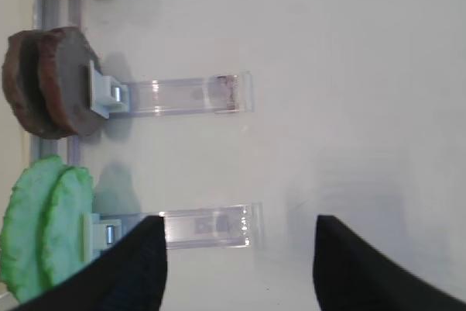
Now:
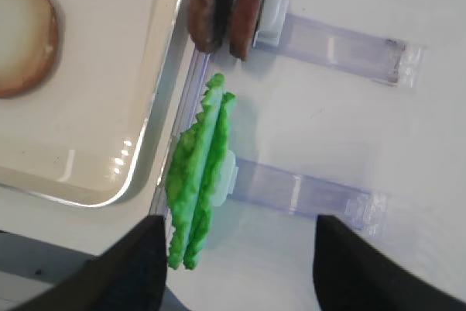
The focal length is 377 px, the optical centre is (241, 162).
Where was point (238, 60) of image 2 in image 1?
[102, 133]
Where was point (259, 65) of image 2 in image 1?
[120, 131]
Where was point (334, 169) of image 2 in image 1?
[207, 196]
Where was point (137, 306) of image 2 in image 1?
on the gripper
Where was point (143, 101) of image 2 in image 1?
hidden
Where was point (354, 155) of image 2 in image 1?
[221, 179]
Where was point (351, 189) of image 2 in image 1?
[226, 209]
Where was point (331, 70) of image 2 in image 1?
[180, 115]
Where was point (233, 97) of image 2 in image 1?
[71, 169]
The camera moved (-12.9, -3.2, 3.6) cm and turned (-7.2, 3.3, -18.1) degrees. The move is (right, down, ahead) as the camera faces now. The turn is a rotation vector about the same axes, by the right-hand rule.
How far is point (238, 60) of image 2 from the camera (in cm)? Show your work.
In image 1: (102, 133)
Lens distortion: small
Corrected for the turn = (102, 133) rotated by (7.2, -3.3, 18.1) degrees = (98, 36)
Parallax in x = 98 - 238 = -140 px
Pixels from centre = 98 - 241 = -143 px
Depth = (focal length * move right - pixels from centre * move ahead) / parallax = (377 * (-12.9) - (-143) * 3.6) / (-140) = (-4863.3 - (-514.8)) / (-140) = -4348.5 / (-140) = 31.1 cm
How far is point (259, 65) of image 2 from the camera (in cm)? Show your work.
In image 1: (120, 131)
Lens distortion: small
Corrected for the turn = (120, 131) rotated by (7.2, -3.3, 18.1) degrees = (117, 41)
Parallax in x = 117 - 259 = -142 px
Pixels from centre = 117 - 241 = -124 px
Depth = (focal length * move right - pixels from centre * move ahead) / parallax = (377 * (-12.9) - (-124) * 3.6) / (-142) = (-4863.3 - (-446.4)) / (-142) = -4416.9 / (-142) = 31.1 cm
